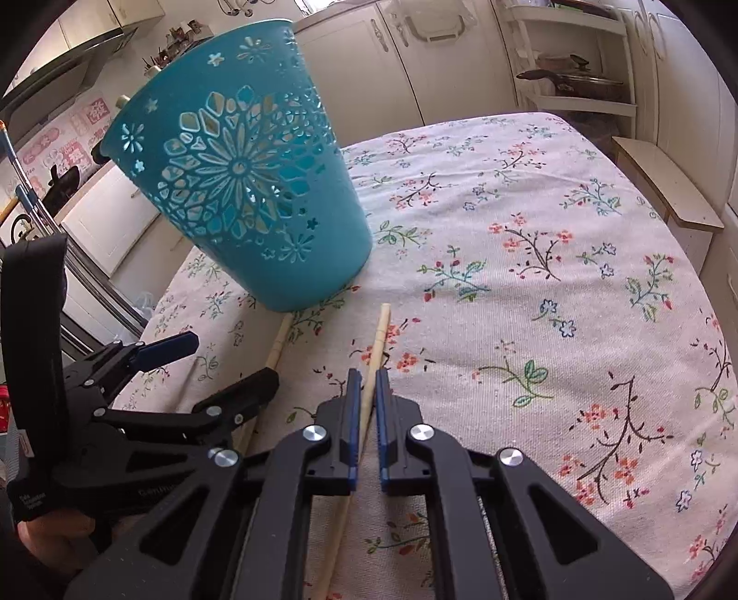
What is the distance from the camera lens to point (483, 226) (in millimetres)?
165

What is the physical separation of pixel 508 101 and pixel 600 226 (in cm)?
96.5

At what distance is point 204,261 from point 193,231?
205 millimetres

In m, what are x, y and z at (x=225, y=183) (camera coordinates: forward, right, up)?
(0.104, -0.063, 0.055)

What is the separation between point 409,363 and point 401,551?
85 mm

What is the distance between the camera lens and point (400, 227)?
194 mm

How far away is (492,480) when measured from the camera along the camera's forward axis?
0.06 metres

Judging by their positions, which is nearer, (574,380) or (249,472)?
(249,472)

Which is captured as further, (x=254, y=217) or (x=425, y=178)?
(x=425, y=178)

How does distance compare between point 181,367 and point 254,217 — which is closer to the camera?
point 254,217

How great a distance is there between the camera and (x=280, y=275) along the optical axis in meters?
0.15

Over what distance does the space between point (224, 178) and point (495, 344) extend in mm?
141

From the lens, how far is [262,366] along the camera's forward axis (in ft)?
0.54

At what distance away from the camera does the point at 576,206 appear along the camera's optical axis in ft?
0.47

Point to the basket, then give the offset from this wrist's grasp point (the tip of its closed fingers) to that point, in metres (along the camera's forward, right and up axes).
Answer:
[258, 194], offset (-0.014, -0.051, 0.089)

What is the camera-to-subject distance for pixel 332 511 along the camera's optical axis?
0.318 ft

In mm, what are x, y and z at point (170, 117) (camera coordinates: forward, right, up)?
(71, -78, 76)

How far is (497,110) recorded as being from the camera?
75.4cm
